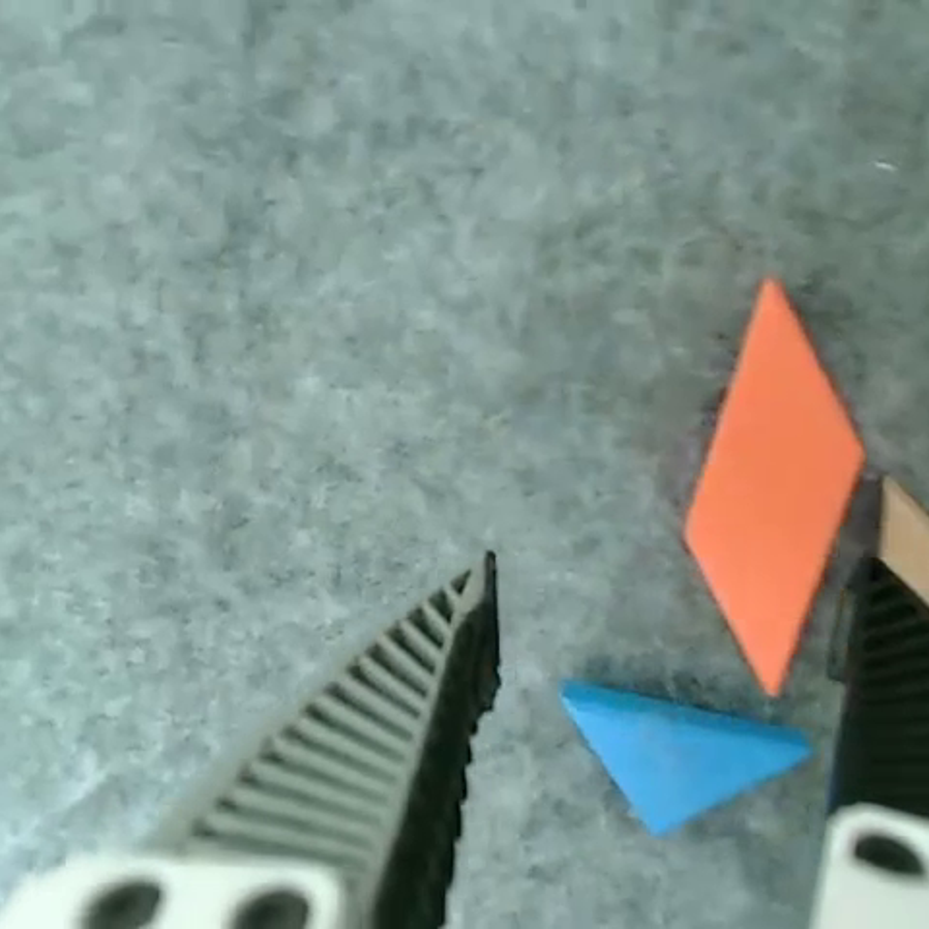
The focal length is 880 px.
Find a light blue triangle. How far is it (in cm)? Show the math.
Pixel: (680, 759)
Edges: (661, 833), (690, 706)
Apparent size = √((690 - 661)² + (833 - 706)²) = 130 px
Actual size ≈ 2.3 cm
Depth = focal length × actual size / apparent size = 880 × 2.3 / 130 = 15.6 cm
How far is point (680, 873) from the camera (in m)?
0.165
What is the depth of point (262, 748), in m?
0.089
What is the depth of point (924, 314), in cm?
14.8
